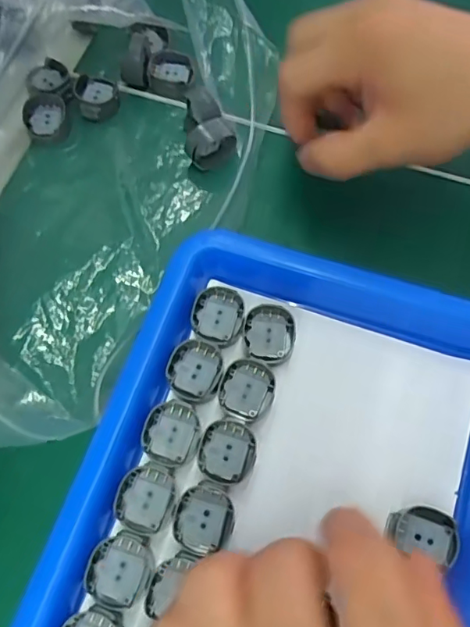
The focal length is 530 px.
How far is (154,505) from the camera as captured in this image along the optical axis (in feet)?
0.746

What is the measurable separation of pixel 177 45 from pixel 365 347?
23.0 centimetres

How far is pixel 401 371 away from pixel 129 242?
0.157 meters

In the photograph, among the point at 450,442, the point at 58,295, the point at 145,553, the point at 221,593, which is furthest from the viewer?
the point at 58,295

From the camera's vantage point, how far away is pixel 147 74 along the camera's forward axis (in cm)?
33.1

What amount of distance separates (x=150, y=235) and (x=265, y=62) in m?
0.120

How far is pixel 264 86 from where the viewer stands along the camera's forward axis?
315 mm

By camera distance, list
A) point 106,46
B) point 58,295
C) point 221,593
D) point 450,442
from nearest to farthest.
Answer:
point 221,593 < point 450,442 < point 58,295 < point 106,46

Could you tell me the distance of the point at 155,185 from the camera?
311 millimetres

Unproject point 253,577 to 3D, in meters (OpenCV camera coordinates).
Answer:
(0.005, 0.075, 0.149)

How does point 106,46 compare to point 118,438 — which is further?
point 106,46

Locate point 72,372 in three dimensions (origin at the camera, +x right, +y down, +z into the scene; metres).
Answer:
(-0.080, 0.029, 0.261)

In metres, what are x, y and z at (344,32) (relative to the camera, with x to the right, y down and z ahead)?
(0.049, -0.125, 0.238)

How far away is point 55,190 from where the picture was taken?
0.998 feet

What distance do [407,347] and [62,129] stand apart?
235 millimetres

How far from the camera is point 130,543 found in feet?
0.728

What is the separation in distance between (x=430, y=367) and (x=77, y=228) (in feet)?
0.648

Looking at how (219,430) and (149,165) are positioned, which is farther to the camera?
(149,165)

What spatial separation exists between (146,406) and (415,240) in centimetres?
19.3

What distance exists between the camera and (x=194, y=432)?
0.238 m

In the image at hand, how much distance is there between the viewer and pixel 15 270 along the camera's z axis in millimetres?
277

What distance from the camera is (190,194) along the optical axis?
310 mm
